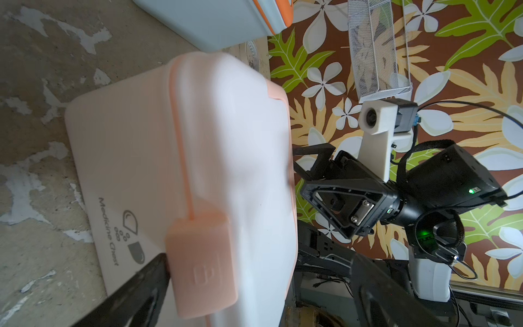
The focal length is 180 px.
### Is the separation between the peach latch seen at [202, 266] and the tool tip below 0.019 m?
No.

